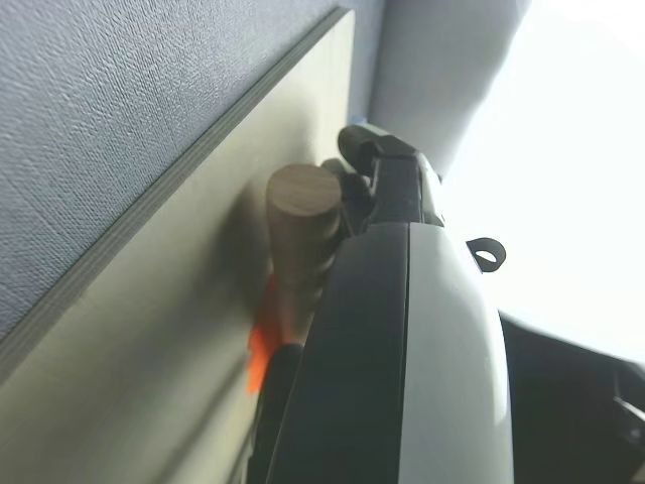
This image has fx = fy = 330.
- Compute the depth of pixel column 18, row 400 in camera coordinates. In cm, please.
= 6.1
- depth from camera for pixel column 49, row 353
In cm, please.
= 6.5
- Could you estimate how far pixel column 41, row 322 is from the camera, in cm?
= 6.3
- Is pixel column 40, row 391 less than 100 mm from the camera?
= yes
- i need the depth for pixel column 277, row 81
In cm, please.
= 11.7
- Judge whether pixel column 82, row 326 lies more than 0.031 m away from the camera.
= yes
